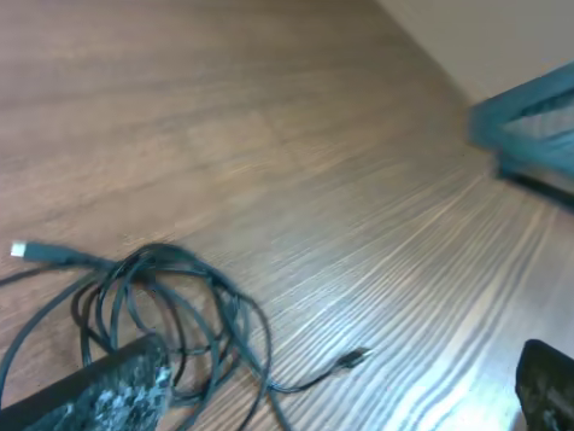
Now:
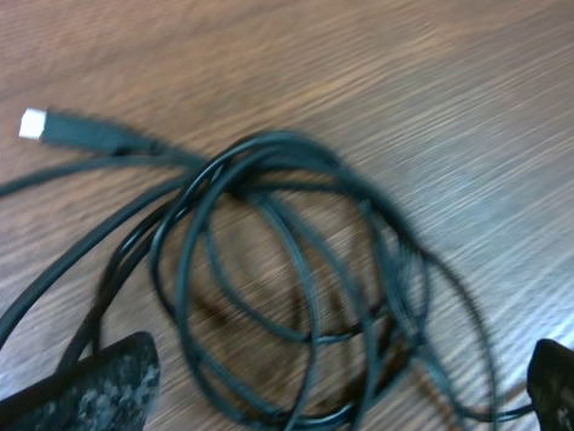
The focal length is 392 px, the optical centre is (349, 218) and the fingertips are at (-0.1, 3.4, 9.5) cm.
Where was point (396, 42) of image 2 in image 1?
[228, 197]
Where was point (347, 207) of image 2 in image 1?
[201, 283]
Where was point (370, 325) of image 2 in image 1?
[216, 346]
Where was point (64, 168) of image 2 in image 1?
[32, 271]
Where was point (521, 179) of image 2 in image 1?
[302, 264]
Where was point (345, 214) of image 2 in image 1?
[200, 287]
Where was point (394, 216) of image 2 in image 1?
[229, 287]
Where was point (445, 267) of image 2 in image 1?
[259, 313]
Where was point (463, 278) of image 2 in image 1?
[269, 319]
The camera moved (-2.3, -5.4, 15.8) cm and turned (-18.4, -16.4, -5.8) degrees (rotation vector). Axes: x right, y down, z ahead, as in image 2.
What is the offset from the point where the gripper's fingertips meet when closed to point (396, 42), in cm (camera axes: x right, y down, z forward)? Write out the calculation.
Same point in image 1: (228, 197)
Lens distortion: small
With the camera's turn undone = (228, 197) rotated by (18.4, 16.4, 5.8) degrees = (349, 60)
Parallax in x = 349 - 396 = -47 px
Pixels from centre = 349 - 349 = 0 px
Depth = (focal length × move right - pixels from centre × move ahead) / parallax = (392 × (-2.3) - 0 × 15.8) / (-47) = (-901.6 - 0) / (-47) = -901.6 / (-47) = 19.2 cm
Right of the camera = (x - centre x) × depth / focal length = (396 - 349) × 19.2 / 392 = 2.3 cm
Down from the camera = (y - centre y) × depth / focal length = (42 - 218) × 19.2 / 392 = -8.6 cm
From the fingertips = (right, down, depth) - fingertips = (2.3, -8.6, 19.2) - (-0.1, 3.4, 9.5) = (2.4, -12.0, 9.7) cm
Would the fingertips close on that exact spot? no
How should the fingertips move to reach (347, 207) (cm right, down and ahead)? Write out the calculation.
Same point in image 1: (201, 283)
Lens distortion: small
With the camera's turn undone = (201, 283) rotated by (18.4, 16.4, 5.8) degrees = (321, 146)
Parallax in y = 146 - 207 = -61 px
Pixels from centre = 146 - 218 = -72 px
Depth = (focal length × move down - pixels from centre × move ahead) / parallax = (392 × (-5.4) - (-72) × 15.8) / (-61) = (-2116.8 - (-1137.6)) / (-61) = -979.2 / (-61) = 16.1 cm
Right of the camera = (x - centre x) × depth / focal length = (347 - 349) × 16.1 / 392 = -0.1 cm
Down from the camera = (y - centre y) × depth / focal length = (207 - 218) × 16.1 / 392 = -0.5 cm
From the fingertips = (right, down, depth) - fingertips = (-0.1, -0.5, 16.1) - (-0.1, 3.4, 9.5) = (0.0, -3.9, 6.6) cm
Would the fingertips close on that exact spot? no
